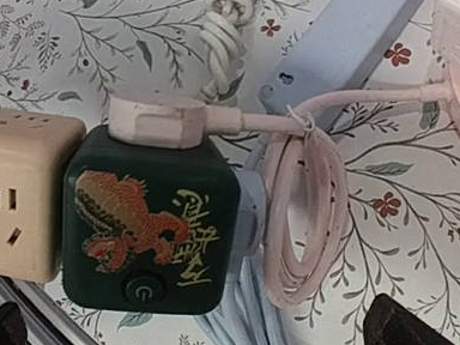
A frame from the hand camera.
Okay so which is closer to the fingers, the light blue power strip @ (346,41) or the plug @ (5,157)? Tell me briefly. It's the plug that's closer.
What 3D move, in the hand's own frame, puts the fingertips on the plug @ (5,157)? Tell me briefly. It's 6.2 cm left, 2.2 cm up and 4.6 cm forward.
